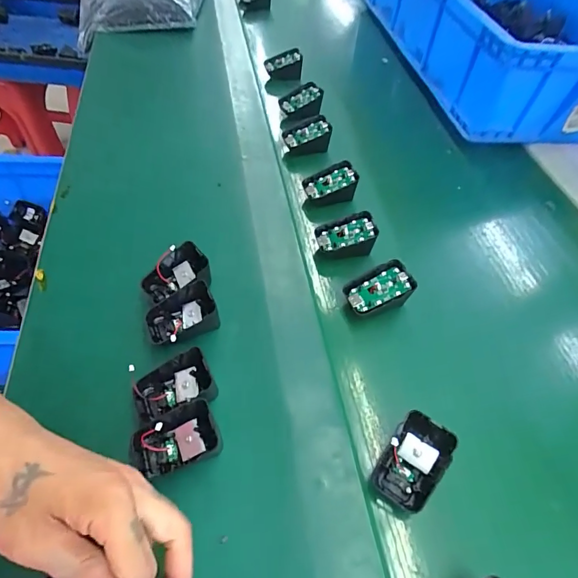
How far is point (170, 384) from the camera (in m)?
0.326
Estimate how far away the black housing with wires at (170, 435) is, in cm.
31.5
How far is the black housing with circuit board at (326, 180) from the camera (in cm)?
52.6
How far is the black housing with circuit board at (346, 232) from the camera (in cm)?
47.1
